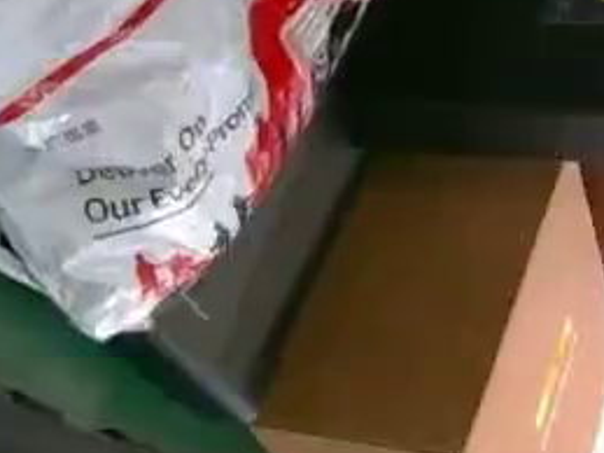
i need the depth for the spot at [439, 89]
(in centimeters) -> 49.4 centimeters.
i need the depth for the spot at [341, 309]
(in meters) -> 0.525 meters.
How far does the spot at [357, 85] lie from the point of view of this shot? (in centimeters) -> 51.8 centimeters.
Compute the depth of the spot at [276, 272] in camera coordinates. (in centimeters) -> 49.9 centimeters.
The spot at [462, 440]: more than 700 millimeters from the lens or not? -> No.
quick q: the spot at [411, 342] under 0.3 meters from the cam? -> No.
